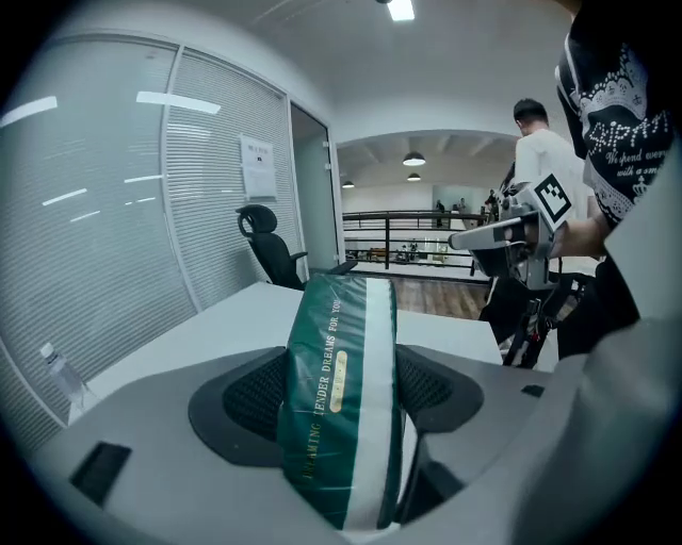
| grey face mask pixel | not in frame |
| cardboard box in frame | no |
